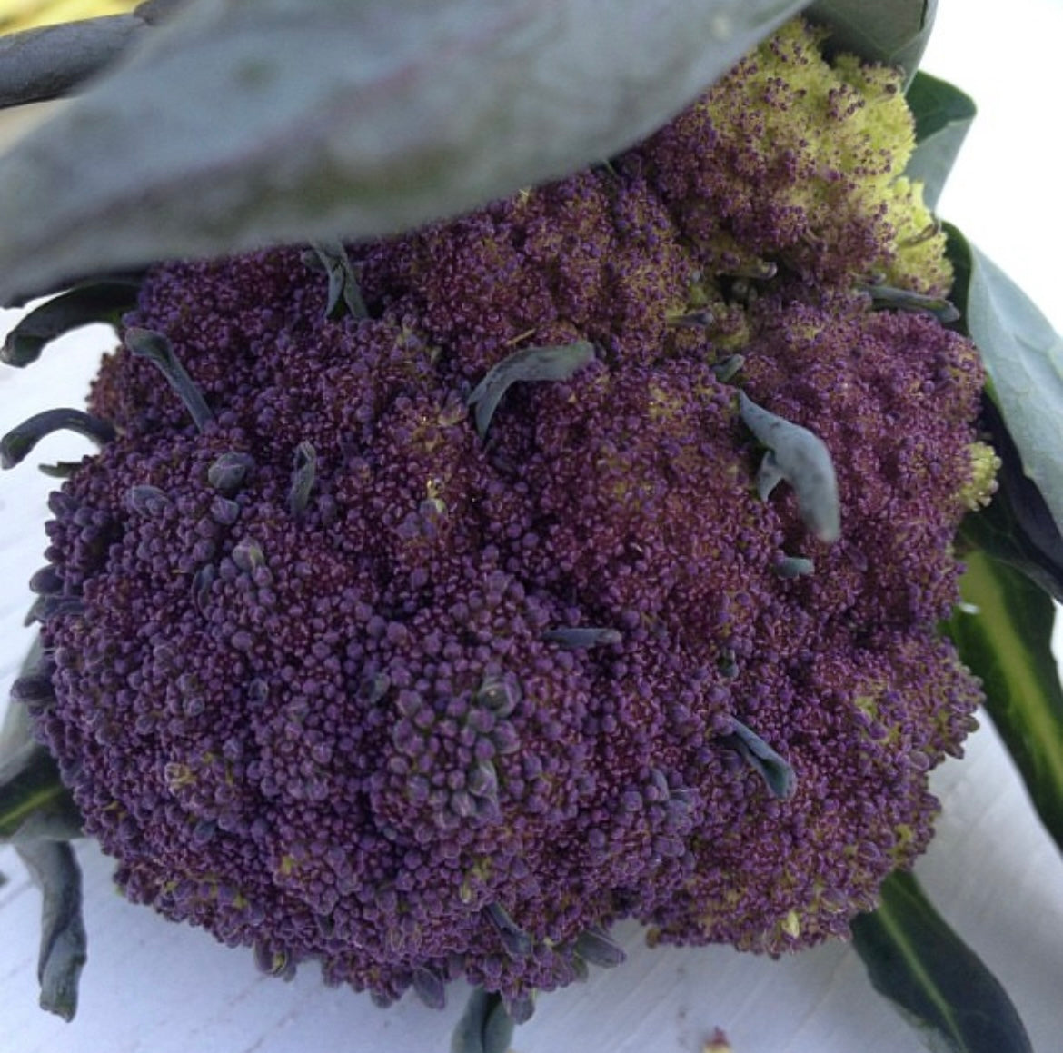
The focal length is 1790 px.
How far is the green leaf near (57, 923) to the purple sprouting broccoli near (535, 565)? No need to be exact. 104 mm.
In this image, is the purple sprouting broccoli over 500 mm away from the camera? No.
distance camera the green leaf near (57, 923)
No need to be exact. 293 mm.
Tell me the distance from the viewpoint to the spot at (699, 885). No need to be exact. 279 mm.
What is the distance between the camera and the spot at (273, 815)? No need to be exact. 256 mm.
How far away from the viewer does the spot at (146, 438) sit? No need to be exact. 278 mm.
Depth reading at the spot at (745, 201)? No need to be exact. 277 mm.
